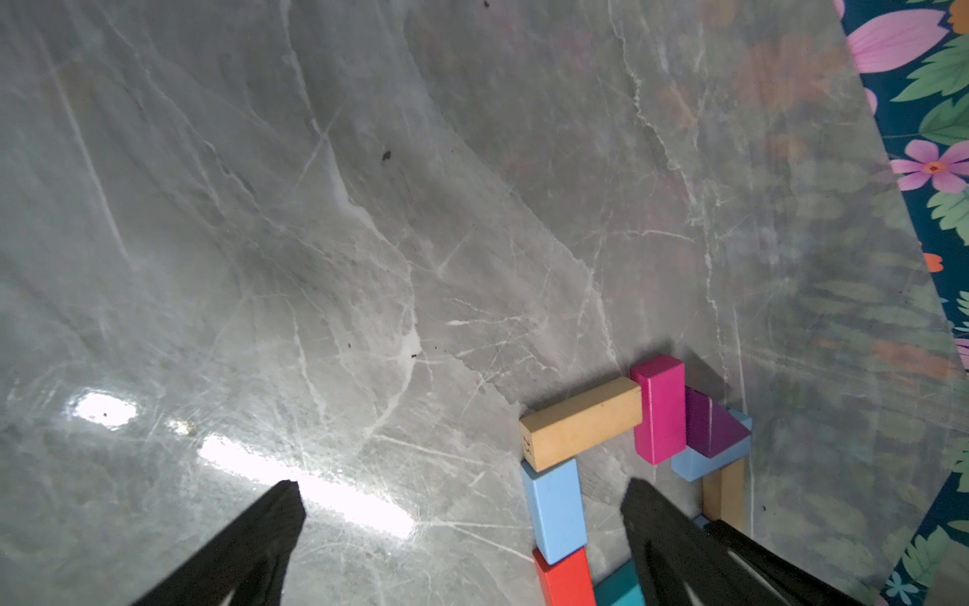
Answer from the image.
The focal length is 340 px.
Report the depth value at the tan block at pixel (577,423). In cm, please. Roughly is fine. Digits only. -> 19
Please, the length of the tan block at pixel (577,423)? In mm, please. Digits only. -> 78
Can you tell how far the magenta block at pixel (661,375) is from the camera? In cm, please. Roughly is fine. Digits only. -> 21
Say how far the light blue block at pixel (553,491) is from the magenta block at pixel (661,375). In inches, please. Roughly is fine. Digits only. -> 4
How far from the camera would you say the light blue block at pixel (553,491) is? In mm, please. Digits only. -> 192
